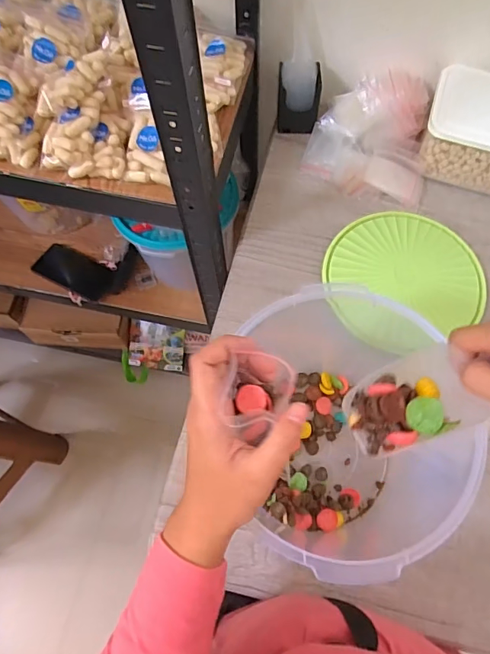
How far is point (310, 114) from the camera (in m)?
0.62
